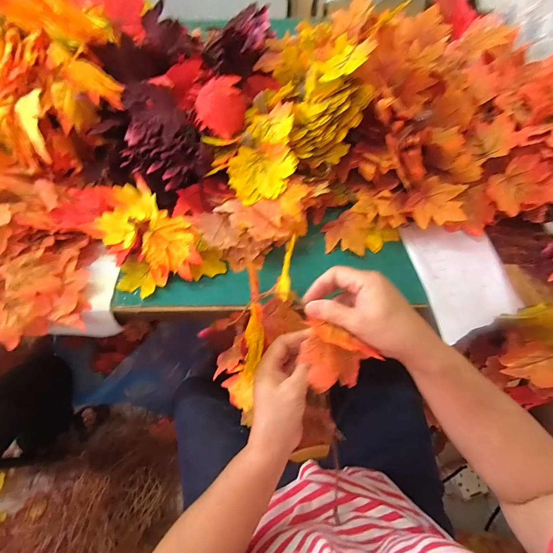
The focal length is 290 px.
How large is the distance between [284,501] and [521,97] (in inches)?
28.36

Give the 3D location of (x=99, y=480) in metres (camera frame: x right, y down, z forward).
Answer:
(-0.494, 0.571, 0.802)

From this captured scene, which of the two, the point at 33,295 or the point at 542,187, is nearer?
the point at 33,295

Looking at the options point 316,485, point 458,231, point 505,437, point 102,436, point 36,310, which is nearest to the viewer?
point 505,437

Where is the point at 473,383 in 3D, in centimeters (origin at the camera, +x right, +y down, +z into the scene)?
(18.3, 10.0, 26.7)

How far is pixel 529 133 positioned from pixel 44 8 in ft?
2.416

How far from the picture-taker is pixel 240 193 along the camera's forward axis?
43.6cm

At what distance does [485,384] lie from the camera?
271mm

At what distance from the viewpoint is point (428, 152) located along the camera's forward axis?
45.7 cm

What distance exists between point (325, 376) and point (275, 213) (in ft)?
0.801

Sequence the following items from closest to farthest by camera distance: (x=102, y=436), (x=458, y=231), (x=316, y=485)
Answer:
(x=316, y=485)
(x=458, y=231)
(x=102, y=436)

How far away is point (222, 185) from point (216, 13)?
159.9 cm

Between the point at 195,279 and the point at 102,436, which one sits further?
the point at 102,436

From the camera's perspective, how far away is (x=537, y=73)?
49.9cm

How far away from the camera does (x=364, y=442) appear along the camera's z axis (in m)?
0.559

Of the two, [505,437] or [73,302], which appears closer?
[505,437]

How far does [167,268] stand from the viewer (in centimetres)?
43.3

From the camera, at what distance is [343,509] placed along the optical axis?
13.23 inches

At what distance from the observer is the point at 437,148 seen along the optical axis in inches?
17.52

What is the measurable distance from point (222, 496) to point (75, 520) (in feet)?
2.581

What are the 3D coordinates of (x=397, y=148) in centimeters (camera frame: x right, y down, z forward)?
(17.5, -18.6, 41.6)

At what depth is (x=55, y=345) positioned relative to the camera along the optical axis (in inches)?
33.63

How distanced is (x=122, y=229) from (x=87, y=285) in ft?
0.328
